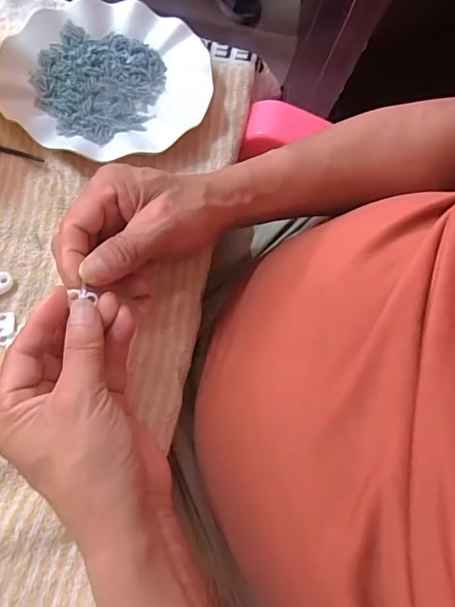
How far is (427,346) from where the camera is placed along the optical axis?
0.252 meters

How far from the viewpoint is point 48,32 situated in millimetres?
413

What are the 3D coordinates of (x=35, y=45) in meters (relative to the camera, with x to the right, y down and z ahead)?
(-0.173, -0.233, 0.407)

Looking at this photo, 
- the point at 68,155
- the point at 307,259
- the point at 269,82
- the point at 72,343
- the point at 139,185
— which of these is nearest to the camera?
the point at 72,343

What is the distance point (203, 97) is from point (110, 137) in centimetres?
9.1

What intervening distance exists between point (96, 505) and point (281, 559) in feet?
0.346

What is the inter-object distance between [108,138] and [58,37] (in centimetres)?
12.0

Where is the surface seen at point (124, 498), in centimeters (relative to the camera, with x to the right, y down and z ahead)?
(-5.0, 9.1, 24.6)

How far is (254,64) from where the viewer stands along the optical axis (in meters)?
0.480

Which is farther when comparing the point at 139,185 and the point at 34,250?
the point at 34,250

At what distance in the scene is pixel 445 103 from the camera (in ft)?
1.342

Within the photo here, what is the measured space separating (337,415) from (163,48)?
0.363 m

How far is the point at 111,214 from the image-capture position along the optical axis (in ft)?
1.011

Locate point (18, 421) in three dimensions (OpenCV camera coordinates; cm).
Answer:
(-11.0, 6.1, 25.9)

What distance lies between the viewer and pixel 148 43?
442 millimetres

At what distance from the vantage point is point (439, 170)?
1.308 feet

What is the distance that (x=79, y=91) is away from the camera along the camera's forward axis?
402 millimetres

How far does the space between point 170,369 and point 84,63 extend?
0.281 m

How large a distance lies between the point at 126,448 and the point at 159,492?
1.46 inches

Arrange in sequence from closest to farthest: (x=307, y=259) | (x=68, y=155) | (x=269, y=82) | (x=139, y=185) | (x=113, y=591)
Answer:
1. (x=113, y=591)
2. (x=139, y=185)
3. (x=307, y=259)
4. (x=68, y=155)
5. (x=269, y=82)

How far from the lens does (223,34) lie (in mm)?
1224

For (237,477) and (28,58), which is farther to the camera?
(28,58)

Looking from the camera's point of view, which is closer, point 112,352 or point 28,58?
point 112,352
